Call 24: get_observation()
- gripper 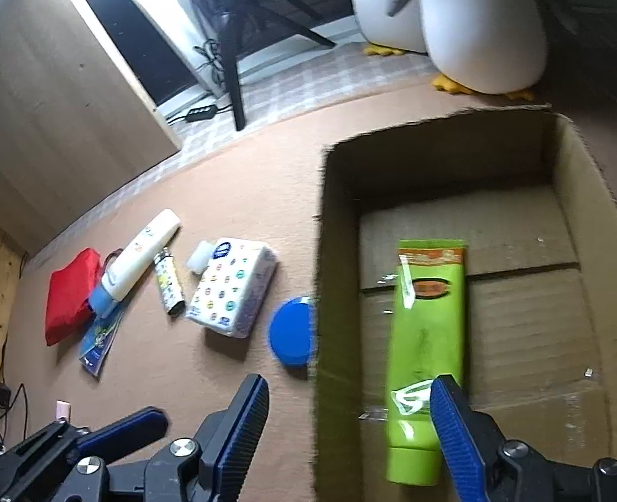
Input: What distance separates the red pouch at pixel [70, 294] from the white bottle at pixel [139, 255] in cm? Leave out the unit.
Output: 14.0
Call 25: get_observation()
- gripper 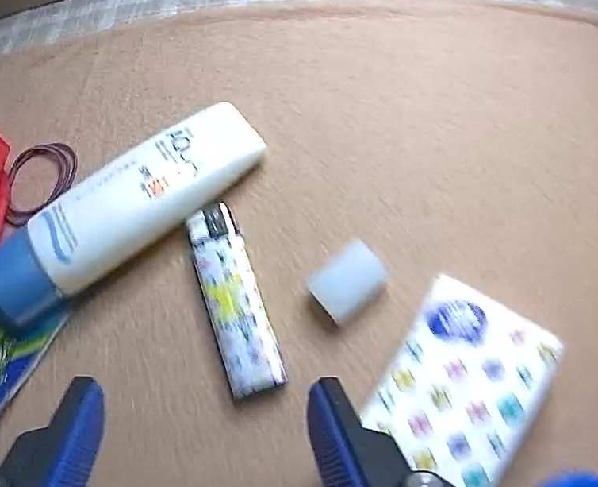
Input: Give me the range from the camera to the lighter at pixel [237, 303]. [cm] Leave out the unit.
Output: 19.7
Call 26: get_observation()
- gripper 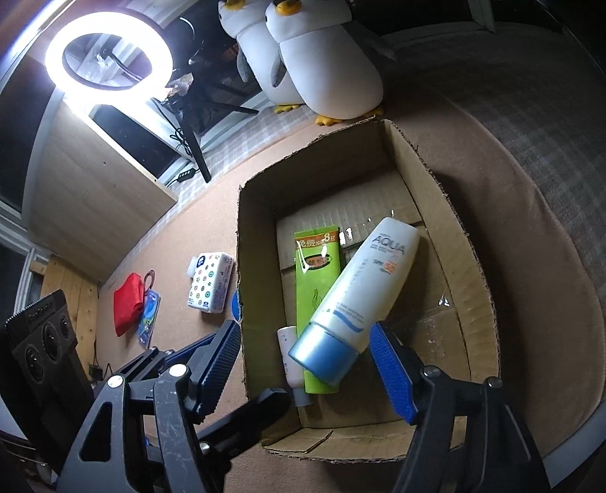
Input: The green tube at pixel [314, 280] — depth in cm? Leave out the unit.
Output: 21.1
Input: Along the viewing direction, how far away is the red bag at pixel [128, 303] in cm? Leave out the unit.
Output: 38.2
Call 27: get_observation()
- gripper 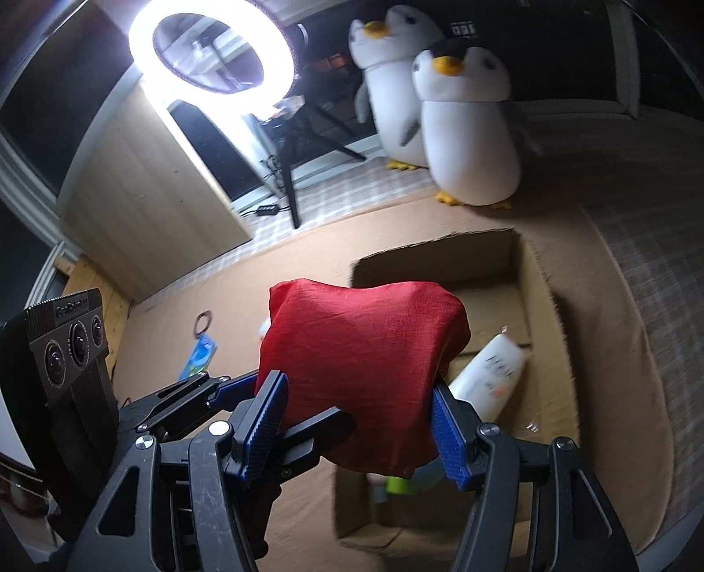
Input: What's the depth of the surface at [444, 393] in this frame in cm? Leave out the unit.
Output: 9.9
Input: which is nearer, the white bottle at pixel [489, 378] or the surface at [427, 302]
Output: surface at [427, 302]
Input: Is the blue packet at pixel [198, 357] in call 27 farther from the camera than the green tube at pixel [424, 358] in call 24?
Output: Yes
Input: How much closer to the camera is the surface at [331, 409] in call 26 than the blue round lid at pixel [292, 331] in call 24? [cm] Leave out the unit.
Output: 5.8
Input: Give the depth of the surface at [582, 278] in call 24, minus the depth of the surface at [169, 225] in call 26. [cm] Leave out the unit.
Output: -27.7
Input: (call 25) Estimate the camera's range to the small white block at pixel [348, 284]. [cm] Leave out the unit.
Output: 19.1
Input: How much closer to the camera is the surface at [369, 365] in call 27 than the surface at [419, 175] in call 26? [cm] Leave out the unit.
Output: 4.8
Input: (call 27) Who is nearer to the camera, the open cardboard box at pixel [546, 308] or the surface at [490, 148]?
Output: open cardboard box at pixel [546, 308]
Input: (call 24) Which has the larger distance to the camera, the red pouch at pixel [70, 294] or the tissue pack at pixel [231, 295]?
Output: red pouch
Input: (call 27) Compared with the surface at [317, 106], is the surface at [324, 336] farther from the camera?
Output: No
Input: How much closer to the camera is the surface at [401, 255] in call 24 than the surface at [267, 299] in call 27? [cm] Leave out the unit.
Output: 17.3
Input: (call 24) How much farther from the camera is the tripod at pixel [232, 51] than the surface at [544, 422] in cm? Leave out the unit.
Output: 22.9
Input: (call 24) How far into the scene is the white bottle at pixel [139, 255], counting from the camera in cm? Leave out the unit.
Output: 34.9
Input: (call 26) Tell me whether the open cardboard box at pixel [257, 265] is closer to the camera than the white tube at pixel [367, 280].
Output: No
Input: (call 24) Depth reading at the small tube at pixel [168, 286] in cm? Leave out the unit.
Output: 32.5
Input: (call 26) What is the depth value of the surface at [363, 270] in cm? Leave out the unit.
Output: 17.0
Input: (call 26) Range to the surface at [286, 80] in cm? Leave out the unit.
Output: 27.2
